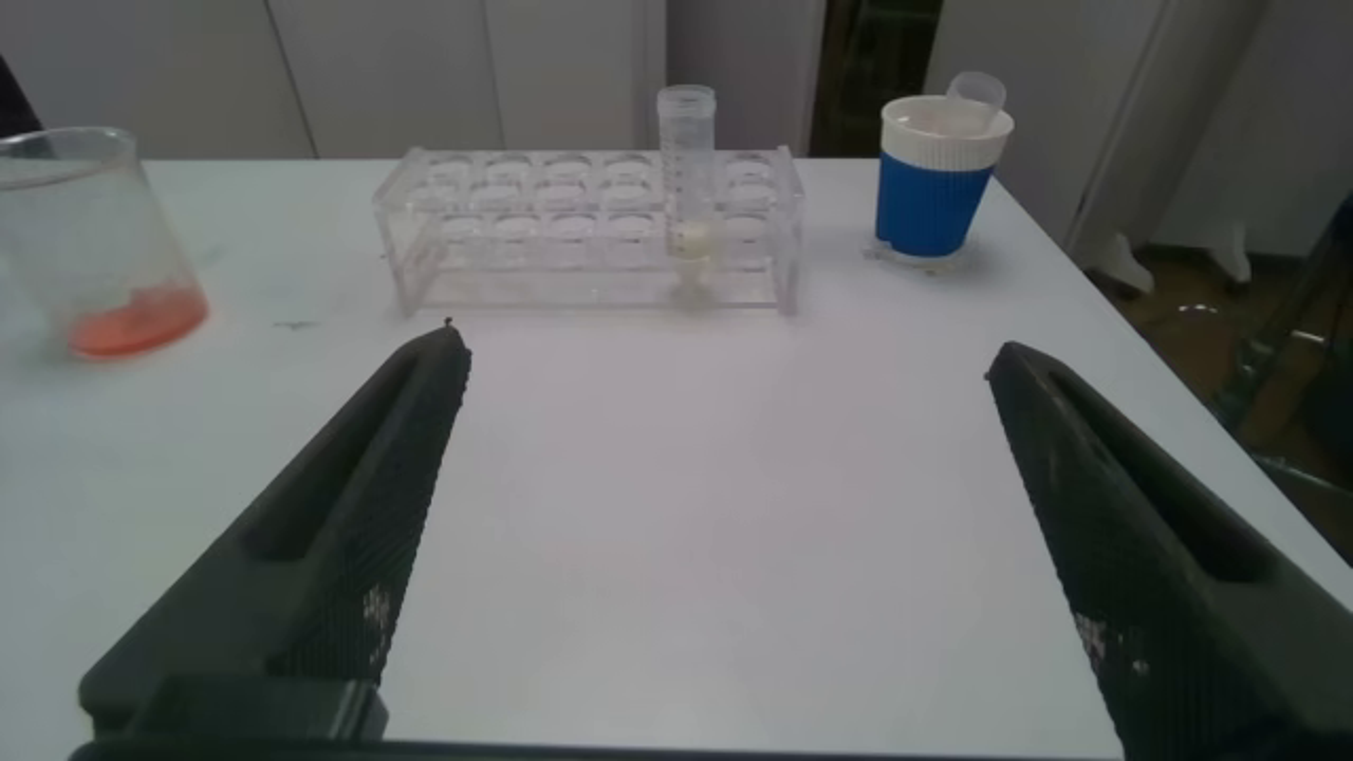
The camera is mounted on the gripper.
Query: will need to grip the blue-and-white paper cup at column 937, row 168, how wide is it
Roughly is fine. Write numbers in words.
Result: six centimetres
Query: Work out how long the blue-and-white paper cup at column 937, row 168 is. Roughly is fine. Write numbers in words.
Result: ten centimetres
